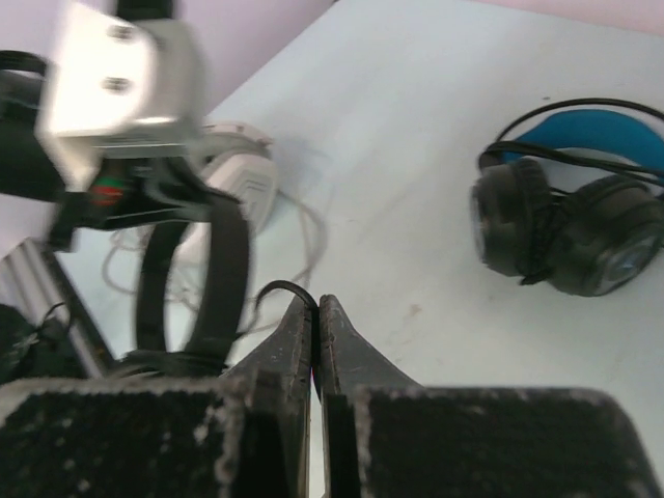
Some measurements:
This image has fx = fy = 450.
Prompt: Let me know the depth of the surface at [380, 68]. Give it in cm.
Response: 65.2

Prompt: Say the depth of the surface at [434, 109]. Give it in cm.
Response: 57.2

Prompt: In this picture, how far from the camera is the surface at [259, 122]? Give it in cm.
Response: 67.7

